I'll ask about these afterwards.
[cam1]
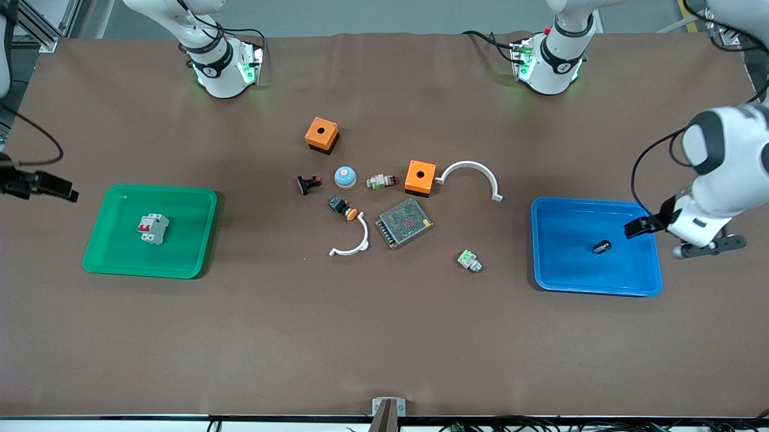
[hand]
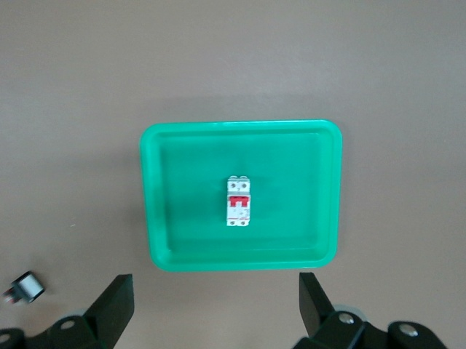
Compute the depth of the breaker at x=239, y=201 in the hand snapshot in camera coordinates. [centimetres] 43.8
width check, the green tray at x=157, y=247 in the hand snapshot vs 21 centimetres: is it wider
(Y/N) Y
